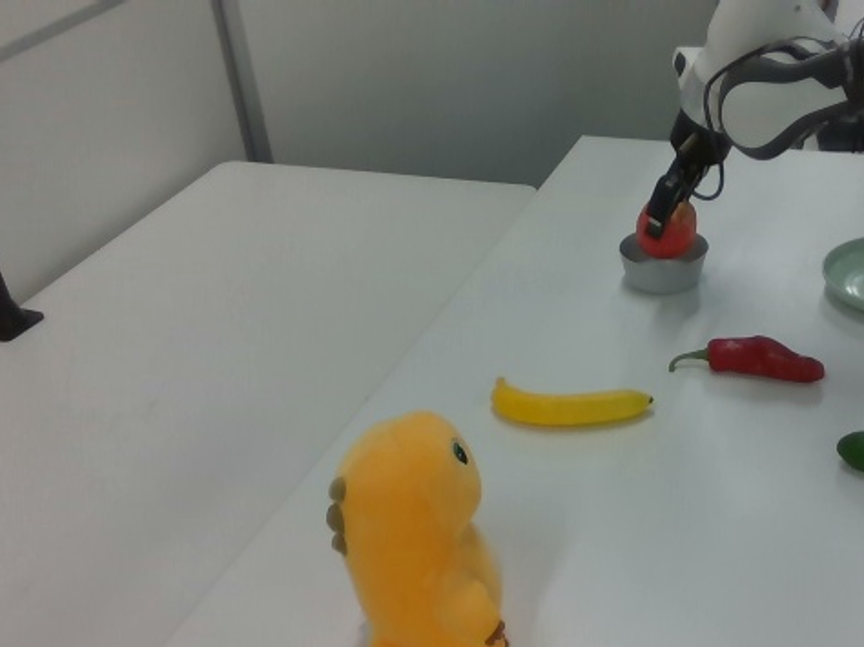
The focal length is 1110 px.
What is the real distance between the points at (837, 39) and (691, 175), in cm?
24.5
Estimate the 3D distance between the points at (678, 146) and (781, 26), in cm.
19.5
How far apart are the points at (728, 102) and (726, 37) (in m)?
0.106
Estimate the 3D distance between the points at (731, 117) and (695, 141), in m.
0.166
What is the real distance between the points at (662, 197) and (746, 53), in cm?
20.4
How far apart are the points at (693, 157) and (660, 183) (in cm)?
4.8
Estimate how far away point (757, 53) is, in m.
1.194
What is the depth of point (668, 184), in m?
1.325
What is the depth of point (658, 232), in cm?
141.2
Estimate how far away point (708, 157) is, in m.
1.317
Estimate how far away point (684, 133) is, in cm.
130.8
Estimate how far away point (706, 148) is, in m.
1.306
